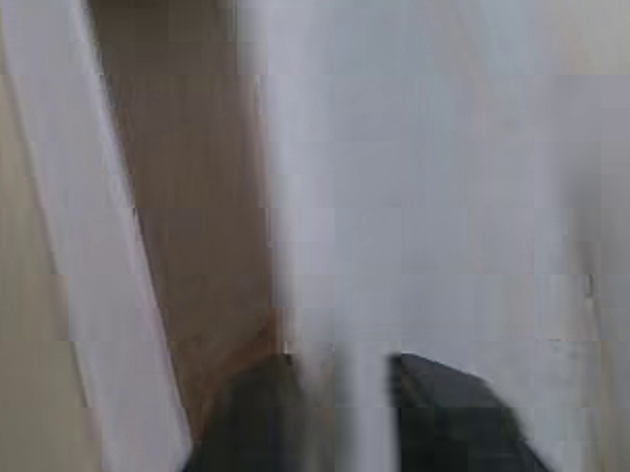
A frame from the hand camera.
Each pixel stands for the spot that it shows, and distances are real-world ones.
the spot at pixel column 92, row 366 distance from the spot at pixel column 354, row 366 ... 4 cm
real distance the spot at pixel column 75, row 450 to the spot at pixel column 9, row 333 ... 2 cm
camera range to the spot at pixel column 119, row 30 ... 14 cm
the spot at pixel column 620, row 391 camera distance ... 25 cm
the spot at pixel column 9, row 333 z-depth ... 11 cm
